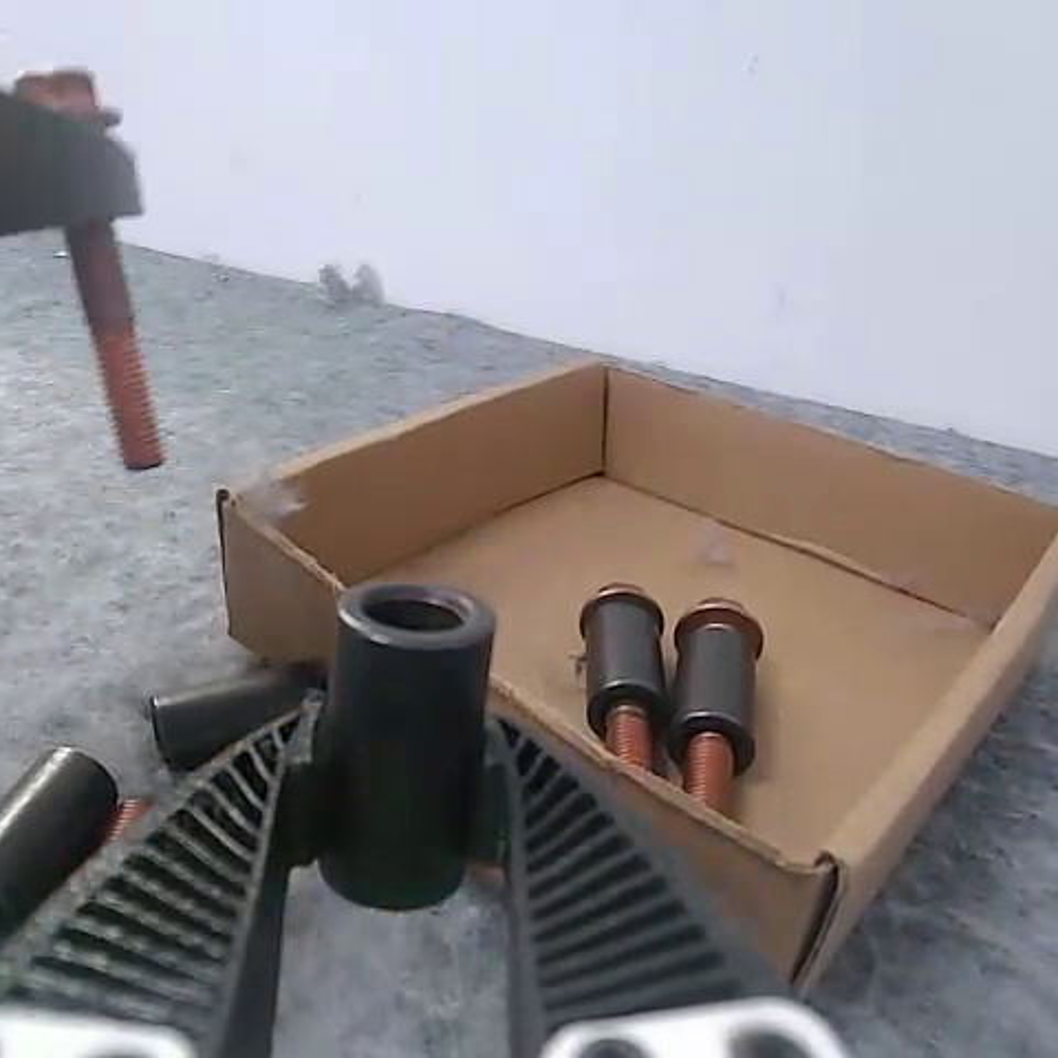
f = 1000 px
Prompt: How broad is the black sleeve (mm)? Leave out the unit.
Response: 19

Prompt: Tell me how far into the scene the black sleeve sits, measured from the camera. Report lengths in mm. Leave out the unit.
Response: 104

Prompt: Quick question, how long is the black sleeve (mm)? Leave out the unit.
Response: 36

